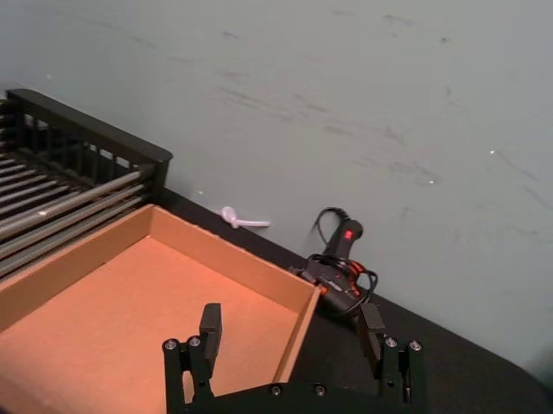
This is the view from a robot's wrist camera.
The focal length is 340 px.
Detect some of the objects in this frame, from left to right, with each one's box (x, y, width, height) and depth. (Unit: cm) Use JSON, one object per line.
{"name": "black dish rack", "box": [0, 89, 172, 190], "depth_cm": 40.1}
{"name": "orange cardboard box", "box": [0, 205, 319, 209], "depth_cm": 26.0}
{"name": "black heat gun", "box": [297, 207, 81, 112], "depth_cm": 35.8}

